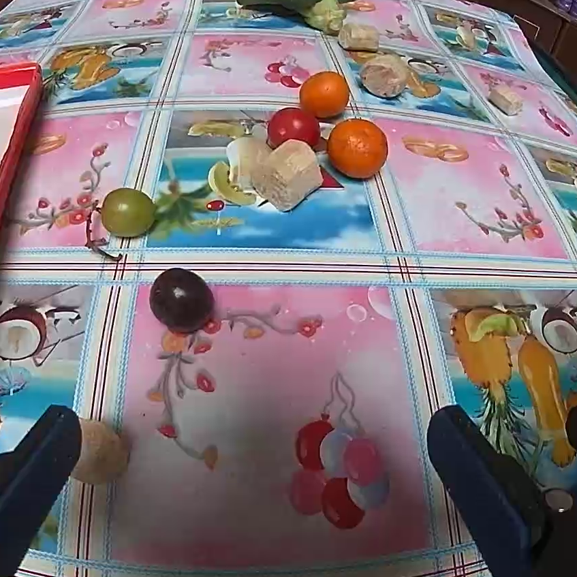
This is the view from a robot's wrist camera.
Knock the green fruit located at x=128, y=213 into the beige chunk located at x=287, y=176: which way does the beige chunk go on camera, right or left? right
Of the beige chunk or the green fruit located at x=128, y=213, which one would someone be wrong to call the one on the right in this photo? the green fruit
